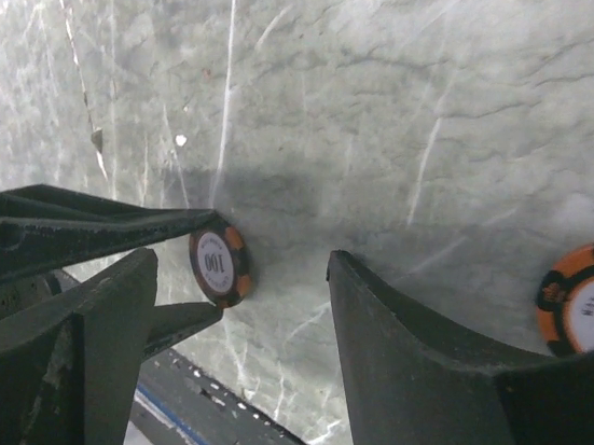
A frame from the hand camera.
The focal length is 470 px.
jaw tips to the chip @ (218, 250) forward along the approach axis - 2.7 cm.
the chip @ (218, 250) lateral offset from the fingertips - Left: 1.1 cm.
